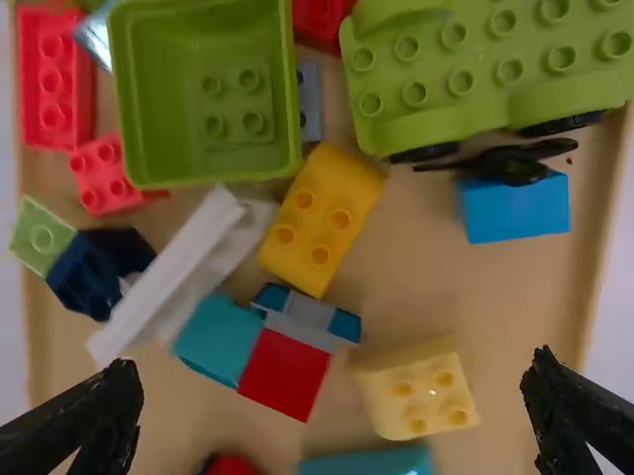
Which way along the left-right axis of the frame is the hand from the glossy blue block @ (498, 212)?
Left
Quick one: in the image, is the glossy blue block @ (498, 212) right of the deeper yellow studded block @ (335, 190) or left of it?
Right
